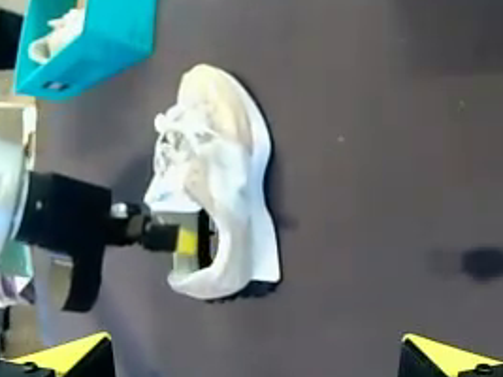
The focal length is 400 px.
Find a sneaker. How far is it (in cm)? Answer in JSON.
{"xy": [213, 138], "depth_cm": 41.9}
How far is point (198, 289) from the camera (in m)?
0.42
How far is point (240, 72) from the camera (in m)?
0.50
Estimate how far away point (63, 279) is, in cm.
30.5
